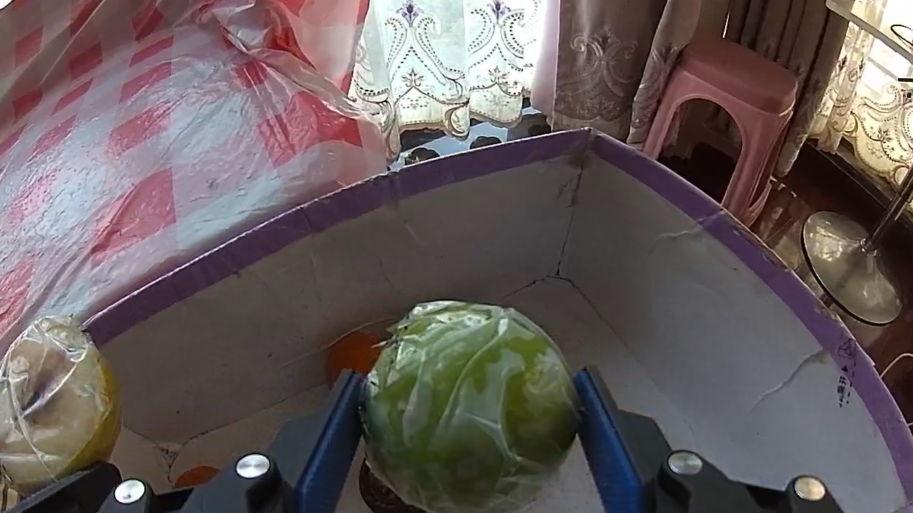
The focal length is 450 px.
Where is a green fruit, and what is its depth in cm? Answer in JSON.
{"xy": [471, 404], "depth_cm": 9.2}
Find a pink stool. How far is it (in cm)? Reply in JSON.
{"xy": [740, 80], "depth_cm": 76.8}
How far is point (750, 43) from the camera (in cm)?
104.5
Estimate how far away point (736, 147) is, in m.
1.190
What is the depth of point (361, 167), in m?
0.220
